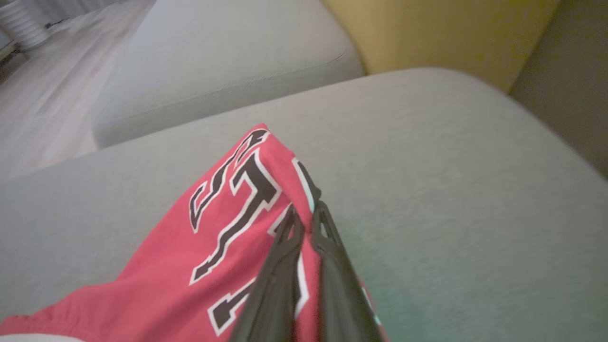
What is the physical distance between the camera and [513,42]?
1.269 feet

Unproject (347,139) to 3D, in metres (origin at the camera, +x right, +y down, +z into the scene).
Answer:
(0.045, -0.053, 0.241)

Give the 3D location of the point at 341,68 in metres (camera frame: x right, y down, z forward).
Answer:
(0.070, -0.230, 0.435)

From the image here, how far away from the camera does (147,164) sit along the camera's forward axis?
257 mm

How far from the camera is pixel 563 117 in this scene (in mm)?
406

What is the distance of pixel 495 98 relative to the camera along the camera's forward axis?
0.269 meters

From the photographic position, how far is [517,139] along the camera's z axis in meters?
0.222

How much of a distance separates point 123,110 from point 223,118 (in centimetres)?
27.6

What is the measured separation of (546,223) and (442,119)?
0.132 m

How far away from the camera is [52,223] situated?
224mm

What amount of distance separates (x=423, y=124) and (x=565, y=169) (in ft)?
0.414

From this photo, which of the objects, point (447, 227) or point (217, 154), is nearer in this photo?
point (447, 227)

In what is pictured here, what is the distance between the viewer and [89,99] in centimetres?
121.9

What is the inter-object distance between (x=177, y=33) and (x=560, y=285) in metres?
0.726

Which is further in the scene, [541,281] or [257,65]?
[257,65]

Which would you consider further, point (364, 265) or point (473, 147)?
point (473, 147)

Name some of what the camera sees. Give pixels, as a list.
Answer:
- cloth [228,247]

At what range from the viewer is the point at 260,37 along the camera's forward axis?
1.496 ft
